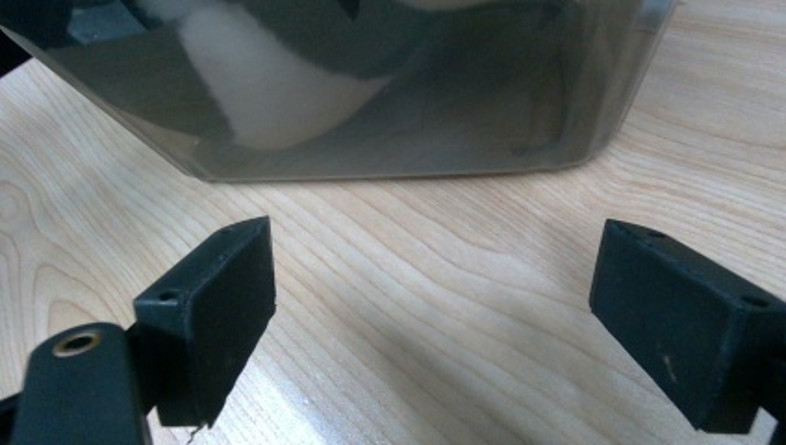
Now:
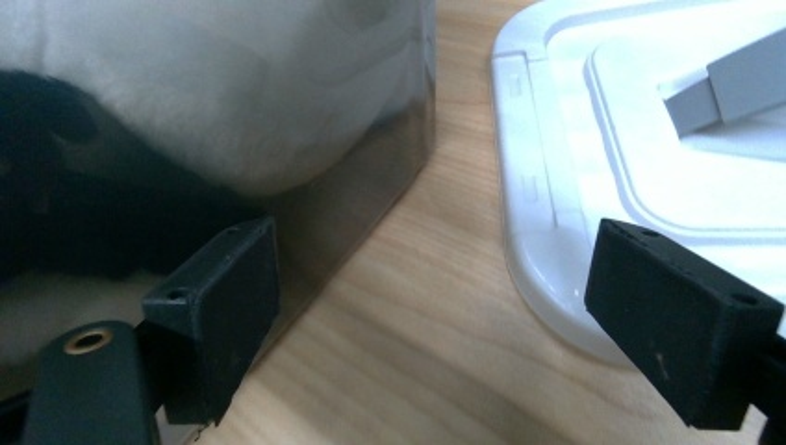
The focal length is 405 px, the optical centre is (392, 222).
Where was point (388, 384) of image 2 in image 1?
out of view
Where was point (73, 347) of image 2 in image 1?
on the gripper
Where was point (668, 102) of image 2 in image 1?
out of view
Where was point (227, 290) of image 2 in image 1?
on the gripper
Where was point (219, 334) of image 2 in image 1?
on the gripper
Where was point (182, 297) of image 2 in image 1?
on the gripper
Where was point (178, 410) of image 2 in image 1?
on the gripper
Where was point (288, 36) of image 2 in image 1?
out of view
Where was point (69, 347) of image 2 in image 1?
on the gripper
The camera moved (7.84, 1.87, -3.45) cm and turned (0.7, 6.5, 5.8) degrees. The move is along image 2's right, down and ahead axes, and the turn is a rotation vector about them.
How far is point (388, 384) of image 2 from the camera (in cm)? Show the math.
Same point in image 1: out of view, so can't triangulate
Estimated depth ≈ 12.4 cm
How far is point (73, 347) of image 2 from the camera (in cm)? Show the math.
Same point in image 1: it moves with the camera, so can't triangulate
Estimated depth ≈ 5.8 cm
